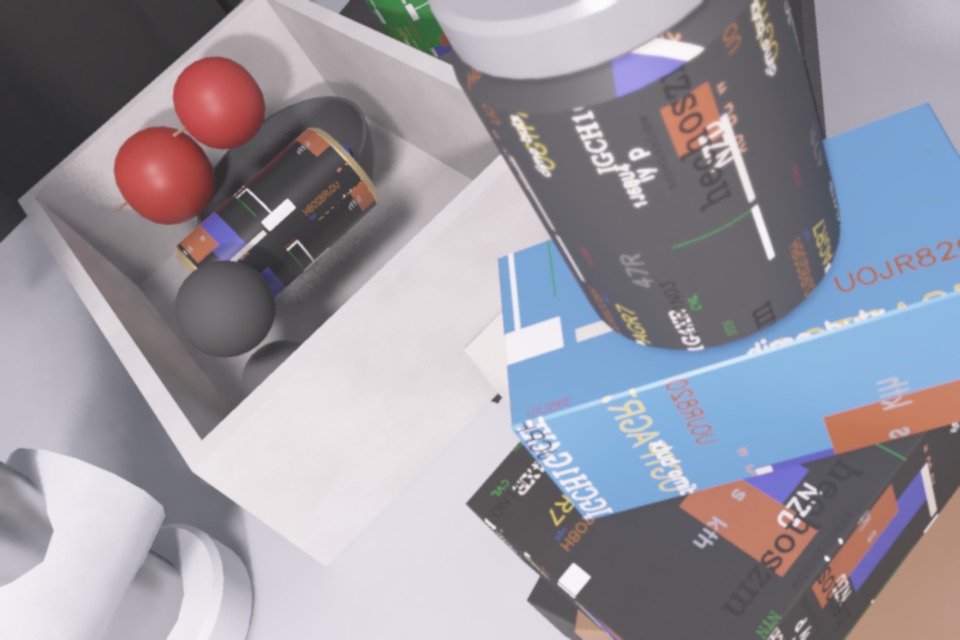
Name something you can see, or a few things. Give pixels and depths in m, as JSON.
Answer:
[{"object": "box", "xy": [772, 379], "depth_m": 0.260}, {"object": "can", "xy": [286, 212], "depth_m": 0.583}]

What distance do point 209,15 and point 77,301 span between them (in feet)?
0.91

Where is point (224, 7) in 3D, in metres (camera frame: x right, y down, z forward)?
(-0.233, -0.285, 0.861)

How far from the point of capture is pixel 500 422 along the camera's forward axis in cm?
55.0

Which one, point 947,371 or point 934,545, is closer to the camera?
point 947,371

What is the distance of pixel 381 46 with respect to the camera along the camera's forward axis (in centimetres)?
62.0

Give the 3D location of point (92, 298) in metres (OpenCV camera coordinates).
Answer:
(-0.244, -0.014, 0.594)

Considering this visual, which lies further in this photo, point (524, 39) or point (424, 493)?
point (424, 493)

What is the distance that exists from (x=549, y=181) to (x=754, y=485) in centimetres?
13.8

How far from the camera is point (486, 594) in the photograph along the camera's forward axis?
1.602 feet

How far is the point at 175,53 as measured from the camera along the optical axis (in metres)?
0.83

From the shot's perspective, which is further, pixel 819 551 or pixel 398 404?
pixel 398 404

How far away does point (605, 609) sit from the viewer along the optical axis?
0.970 feet

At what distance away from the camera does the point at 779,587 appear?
0.906 ft

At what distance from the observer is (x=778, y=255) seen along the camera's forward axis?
23.1 cm

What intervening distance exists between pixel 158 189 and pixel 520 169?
506 mm

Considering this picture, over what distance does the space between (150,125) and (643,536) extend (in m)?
0.59

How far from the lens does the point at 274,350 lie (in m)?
0.59
